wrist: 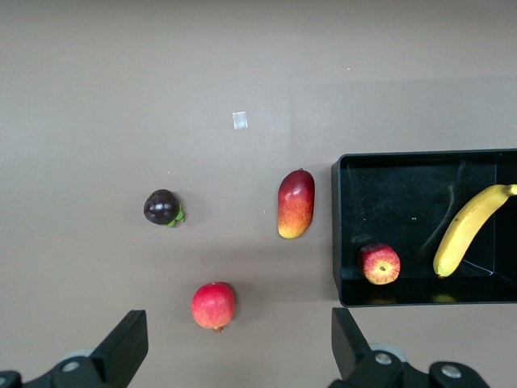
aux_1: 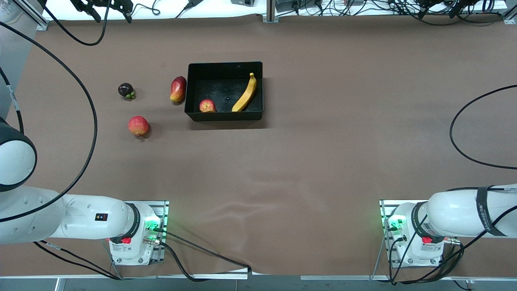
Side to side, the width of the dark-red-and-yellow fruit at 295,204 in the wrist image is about 6.0 cm.
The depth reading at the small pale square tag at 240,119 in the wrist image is 57.1 cm.
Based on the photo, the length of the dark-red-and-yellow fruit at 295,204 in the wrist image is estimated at 11.7 cm.
